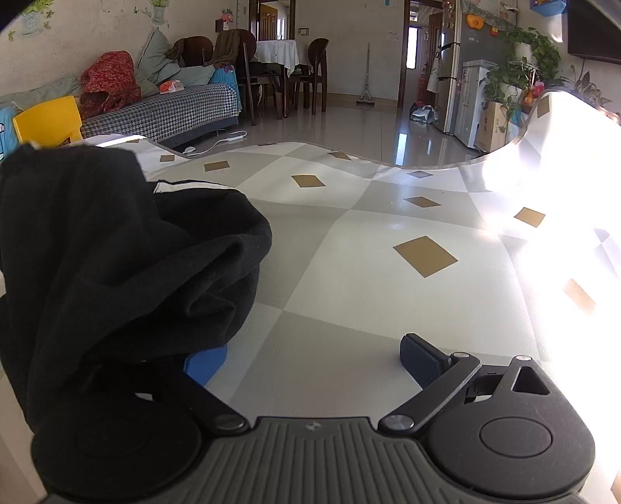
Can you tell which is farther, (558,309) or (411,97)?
(411,97)

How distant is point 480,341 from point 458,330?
1.7 centimetres

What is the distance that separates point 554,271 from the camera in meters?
0.22

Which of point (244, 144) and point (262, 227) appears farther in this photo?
point (244, 144)

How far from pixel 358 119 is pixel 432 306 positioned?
293.1 cm

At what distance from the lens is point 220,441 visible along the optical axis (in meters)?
0.05

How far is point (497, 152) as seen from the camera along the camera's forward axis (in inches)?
18.56

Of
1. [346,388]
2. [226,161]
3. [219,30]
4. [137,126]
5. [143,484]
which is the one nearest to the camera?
[143,484]

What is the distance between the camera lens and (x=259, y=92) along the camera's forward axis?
7.150ft

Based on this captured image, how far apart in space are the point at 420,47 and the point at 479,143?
10.117 feet

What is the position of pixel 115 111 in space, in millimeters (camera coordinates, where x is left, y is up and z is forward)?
(890, 717, 936)

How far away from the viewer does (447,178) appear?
1.639 feet

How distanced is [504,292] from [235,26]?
3909 millimetres

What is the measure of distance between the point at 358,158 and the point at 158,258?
1.879 feet

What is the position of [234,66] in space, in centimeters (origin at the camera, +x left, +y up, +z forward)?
(58.3, 151.9, 171.7)

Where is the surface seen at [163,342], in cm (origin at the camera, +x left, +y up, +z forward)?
(4.9, -2.4, 8.5)

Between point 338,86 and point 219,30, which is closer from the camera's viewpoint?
point 219,30

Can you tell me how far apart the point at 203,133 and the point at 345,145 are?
3.019ft

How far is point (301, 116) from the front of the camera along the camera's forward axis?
253.0 centimetres

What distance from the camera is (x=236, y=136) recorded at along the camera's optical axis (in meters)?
1.70

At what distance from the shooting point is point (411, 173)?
21.32 inches

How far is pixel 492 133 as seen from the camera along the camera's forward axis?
1.42 m

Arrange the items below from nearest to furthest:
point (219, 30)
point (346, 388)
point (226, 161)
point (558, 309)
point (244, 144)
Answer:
point (346, 388), point (558, 309), point (226, 161), point (244, 144), point (219, 30)
